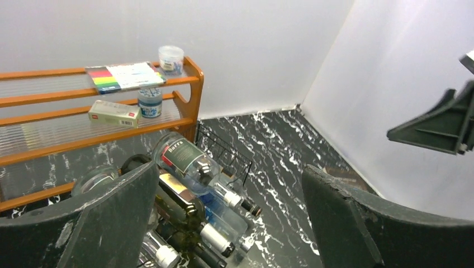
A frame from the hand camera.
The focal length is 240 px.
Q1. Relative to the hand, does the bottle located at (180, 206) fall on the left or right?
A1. Left.

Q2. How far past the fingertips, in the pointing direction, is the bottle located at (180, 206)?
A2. 11.3 centimeters.

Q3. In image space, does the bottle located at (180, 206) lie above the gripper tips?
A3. No.

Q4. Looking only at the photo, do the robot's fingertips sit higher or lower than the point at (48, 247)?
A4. Higher.

